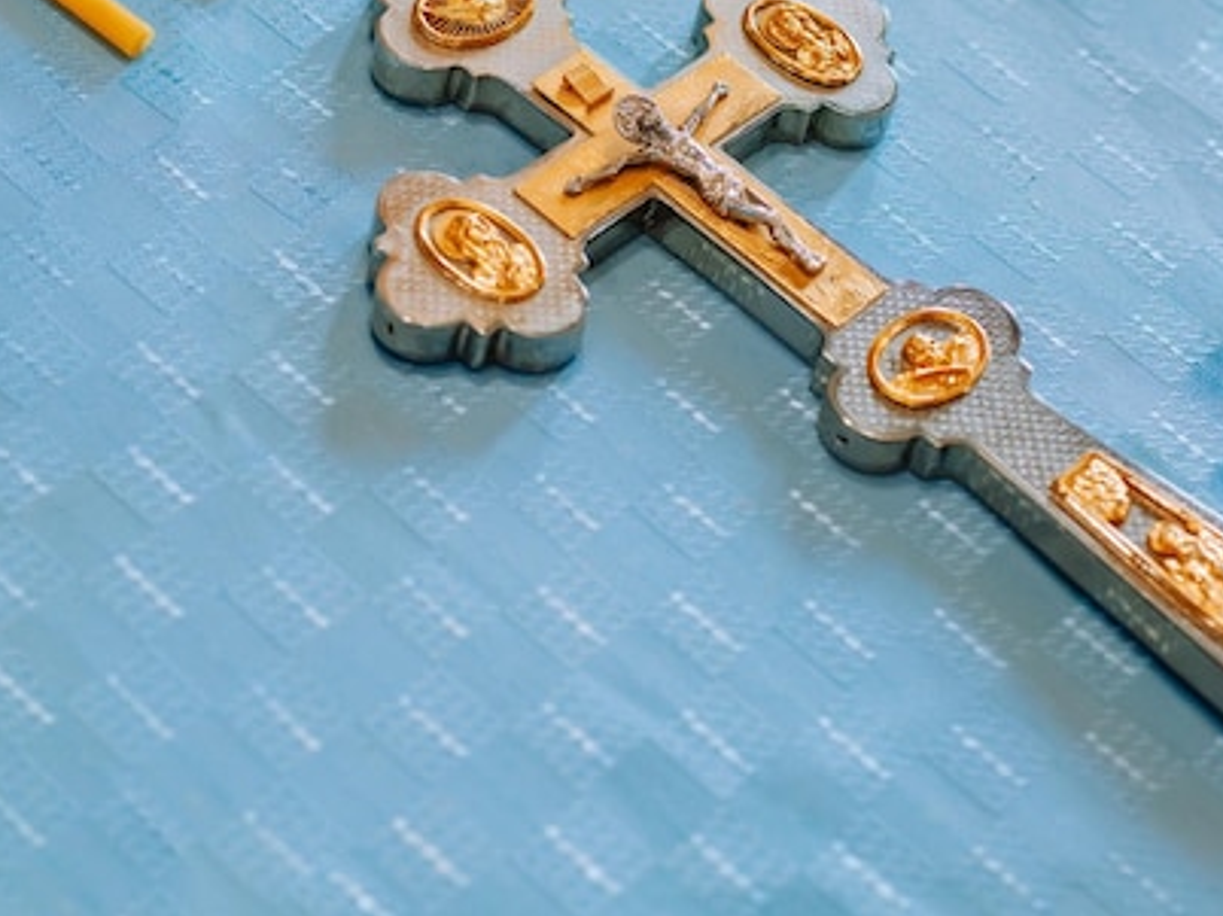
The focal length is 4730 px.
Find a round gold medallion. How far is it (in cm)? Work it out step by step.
Position in the image: (482, 251)
Edge pixels: (421, 214), (540, 287)
Size in the image = sqrt((540 - 421)**2 + (287 - 214)**2) = 140 px
Actual size ~ 2.7 cm
Depth = focal length * actual size / size in the image = 4730 * 2.7 / 140 = 91.2 cm
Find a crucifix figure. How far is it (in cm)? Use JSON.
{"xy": [810, 296], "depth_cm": 93.8}
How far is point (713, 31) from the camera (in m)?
0.985
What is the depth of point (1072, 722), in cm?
89.9
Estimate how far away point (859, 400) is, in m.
0.924
